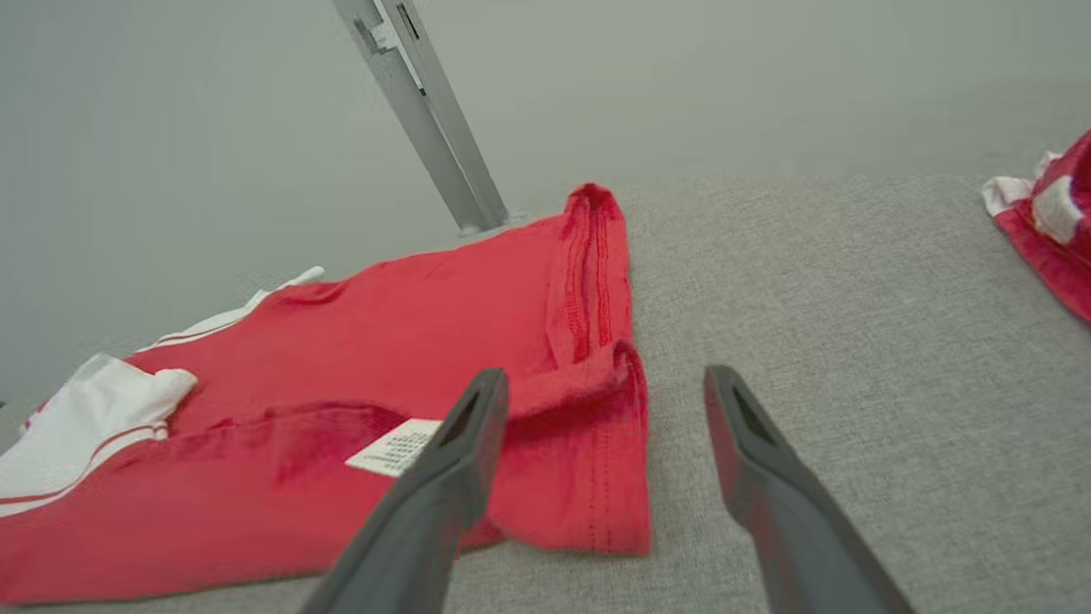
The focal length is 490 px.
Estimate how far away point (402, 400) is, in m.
0.240
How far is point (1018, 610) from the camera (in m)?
0.121
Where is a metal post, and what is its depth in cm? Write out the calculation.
Pixel: (428, 113)
Edge pixels: (393, 113), (450, 85)
Size in the image = √((450 - 393)² + (113 - 85)²) = 64 px
Real size ≈ 8.0 cm
Depth = focal length · real size / size in the image = 490 · 8.0 / 64 = 61.2 cm
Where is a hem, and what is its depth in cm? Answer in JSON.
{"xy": [598, 456], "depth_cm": 17.3}
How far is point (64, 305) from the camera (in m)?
0.747
